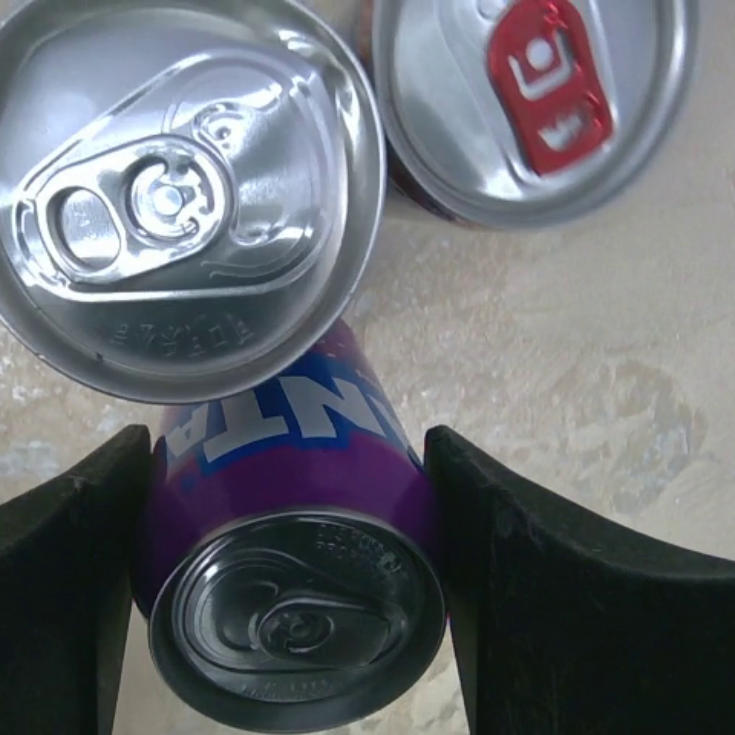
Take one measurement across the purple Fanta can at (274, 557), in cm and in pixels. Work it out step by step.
Actual span ≈ 5.8 cm
Edges: (150, 621), (427, 480)
Apparent span = sqrt((427 - 150)^2 + (621 - 480)^2) = 311 px
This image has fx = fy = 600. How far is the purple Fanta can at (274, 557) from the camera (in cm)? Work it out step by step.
Distance = focal length * actual span / apparent span = 600 * 5.8 / 311 = 11.2 cm
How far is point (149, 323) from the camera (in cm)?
9.2
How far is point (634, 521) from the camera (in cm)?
27.6
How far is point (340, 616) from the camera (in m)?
0.107
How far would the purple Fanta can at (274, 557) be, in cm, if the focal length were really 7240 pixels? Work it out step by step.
Distance = focal length * actual span / apparent span = 7240 * 5.8 / 311 = 135.0 cm
